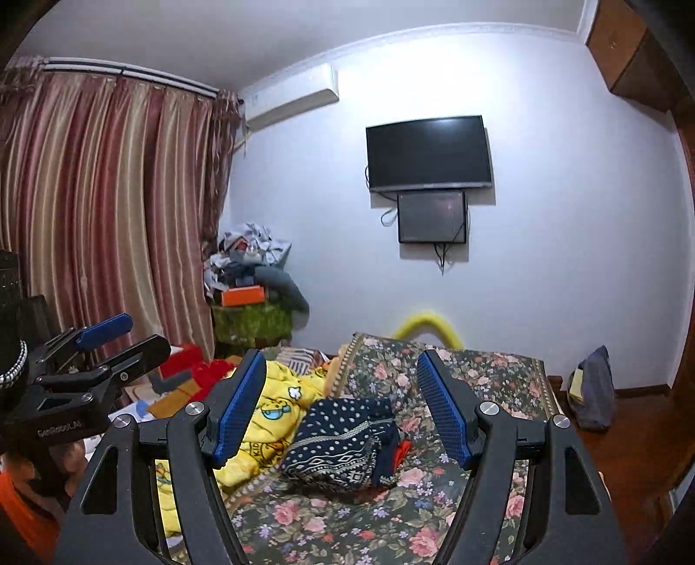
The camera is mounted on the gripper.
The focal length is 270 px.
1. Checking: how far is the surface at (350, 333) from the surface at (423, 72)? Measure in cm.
about 182.8 cm
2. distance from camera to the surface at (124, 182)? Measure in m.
about 1.236 m
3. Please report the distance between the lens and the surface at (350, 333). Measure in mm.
about 1805 mm
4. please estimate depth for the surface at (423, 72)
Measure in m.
about 1.244 m
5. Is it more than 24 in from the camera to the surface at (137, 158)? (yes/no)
yes
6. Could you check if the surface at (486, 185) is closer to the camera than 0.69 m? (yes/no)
no
